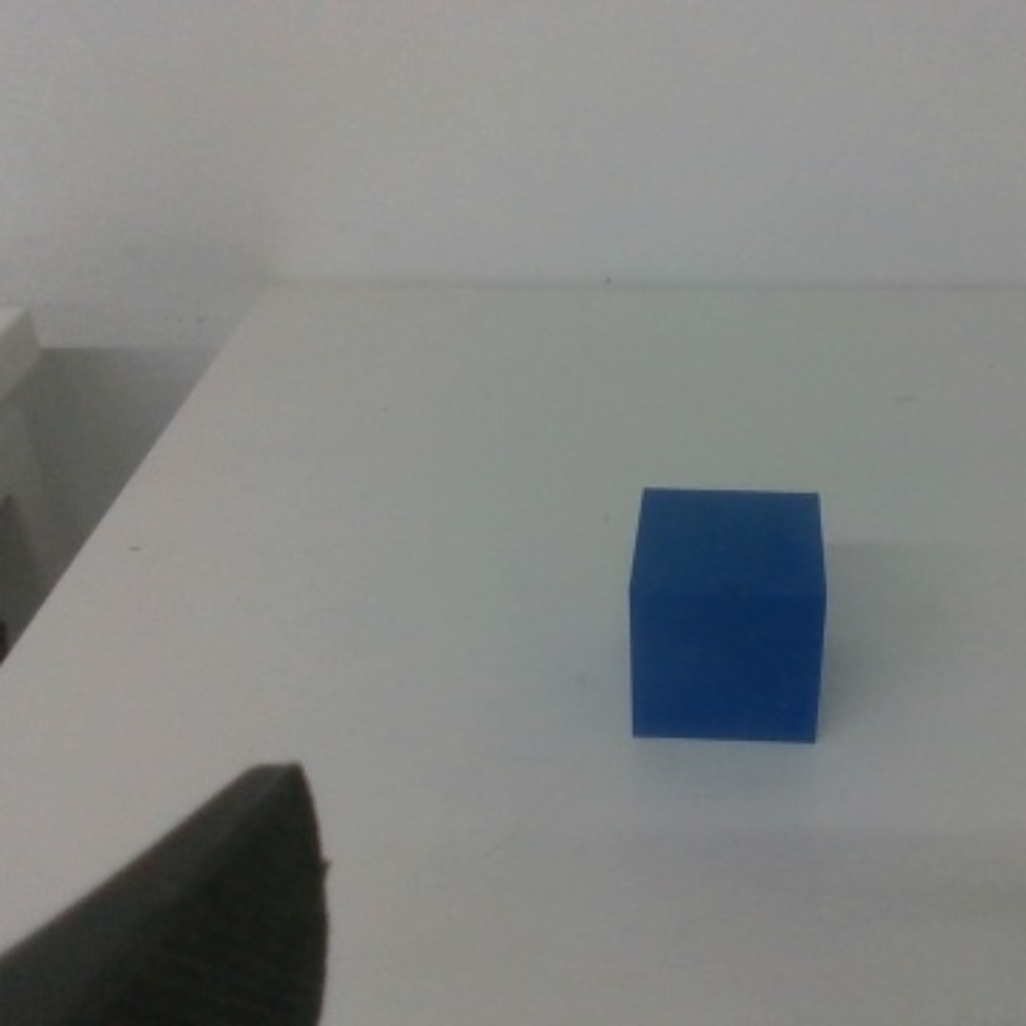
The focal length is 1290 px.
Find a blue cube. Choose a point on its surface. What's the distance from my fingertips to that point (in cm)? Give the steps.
Where the fingertips would meet: at (738, 829), depth ≈ 11.9 cm
Blue cube: at (725, 594), depth ≈ 32.4 cm
Ahead = object depth - fingertip depth = 32.4 - 11.9 = 20.5 cm
Right of the fingertips ≈ 0.3 cm
Down from the fingertips ≈ -1.0 cm
Straight-line distance = √(ahead² + right² + down²) = √(20.5² + 0.3² + (-1.0)²) = 20.5 cm
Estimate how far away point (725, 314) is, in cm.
60.1
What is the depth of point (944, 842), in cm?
32.4
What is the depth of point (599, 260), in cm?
62.4
